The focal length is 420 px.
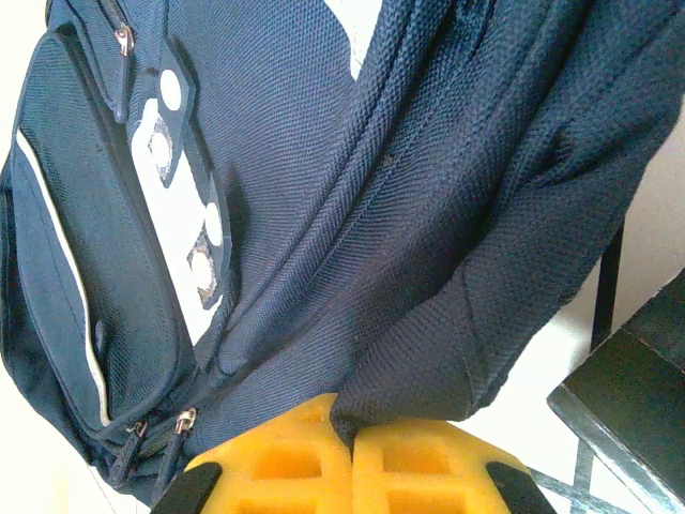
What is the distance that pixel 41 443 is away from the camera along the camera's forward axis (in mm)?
489

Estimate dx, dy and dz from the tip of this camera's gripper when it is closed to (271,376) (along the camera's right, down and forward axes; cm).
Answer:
(-2.3, 0.0, 3.5)

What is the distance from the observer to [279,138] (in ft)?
0.412

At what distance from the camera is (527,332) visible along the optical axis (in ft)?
0.239

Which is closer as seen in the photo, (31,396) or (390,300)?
(390,300)

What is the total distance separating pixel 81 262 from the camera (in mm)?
248

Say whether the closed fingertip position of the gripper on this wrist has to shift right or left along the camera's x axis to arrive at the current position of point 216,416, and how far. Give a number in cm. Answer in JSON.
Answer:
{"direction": "left", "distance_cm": 5.0}

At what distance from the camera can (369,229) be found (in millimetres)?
104

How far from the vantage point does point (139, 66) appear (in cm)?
18.4

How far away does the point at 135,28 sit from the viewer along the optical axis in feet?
0.589

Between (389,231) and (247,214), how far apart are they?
6.3 cm

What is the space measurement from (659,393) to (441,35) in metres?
0.083

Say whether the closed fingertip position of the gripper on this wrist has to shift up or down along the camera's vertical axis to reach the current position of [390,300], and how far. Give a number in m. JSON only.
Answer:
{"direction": "up", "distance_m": 0.026}

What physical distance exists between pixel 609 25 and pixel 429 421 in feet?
0.232

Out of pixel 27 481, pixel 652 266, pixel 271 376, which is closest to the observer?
pixel 652 266

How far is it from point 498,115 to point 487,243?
23 millimetres

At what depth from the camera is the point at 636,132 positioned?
67 millimetres

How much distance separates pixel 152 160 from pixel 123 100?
3.5 centimetres

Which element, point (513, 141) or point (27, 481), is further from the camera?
point (27, 481)

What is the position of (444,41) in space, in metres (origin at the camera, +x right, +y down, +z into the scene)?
(0.021, -0.044, 0.084)

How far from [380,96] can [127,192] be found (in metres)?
0.161

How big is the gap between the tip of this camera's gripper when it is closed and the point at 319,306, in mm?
37

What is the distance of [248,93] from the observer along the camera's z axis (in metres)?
0.131

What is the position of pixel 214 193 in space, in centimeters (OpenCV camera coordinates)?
(-4.4, -2.3, 14.4)

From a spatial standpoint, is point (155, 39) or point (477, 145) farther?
point (155, 39)

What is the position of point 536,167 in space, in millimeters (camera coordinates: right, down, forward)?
(35, -17, 75)

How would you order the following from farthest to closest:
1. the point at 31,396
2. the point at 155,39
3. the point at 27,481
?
the point at 27,481 → the point at 31,396 → the point at 155,39
